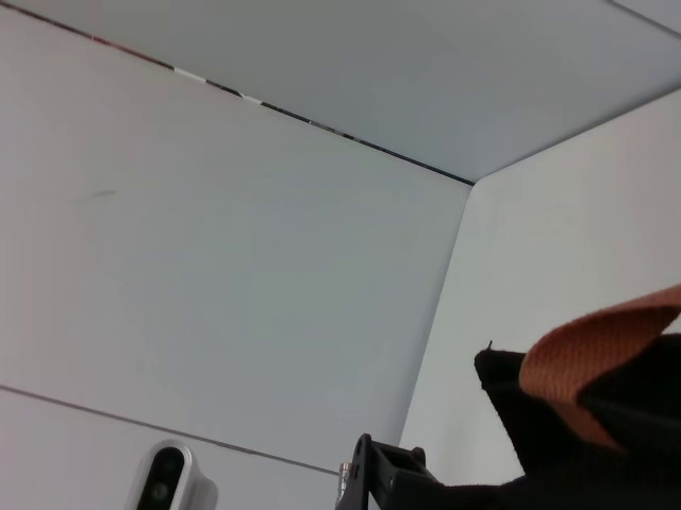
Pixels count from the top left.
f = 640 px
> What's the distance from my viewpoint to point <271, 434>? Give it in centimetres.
76.0 cm.
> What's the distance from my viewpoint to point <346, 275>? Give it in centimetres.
79.5 cm.
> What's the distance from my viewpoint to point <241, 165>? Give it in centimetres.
76.5 cm.
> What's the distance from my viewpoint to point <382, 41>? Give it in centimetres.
55.3 cm.
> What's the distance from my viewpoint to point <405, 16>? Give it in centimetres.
50.5 cm.
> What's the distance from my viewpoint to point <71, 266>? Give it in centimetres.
71.0 cm.
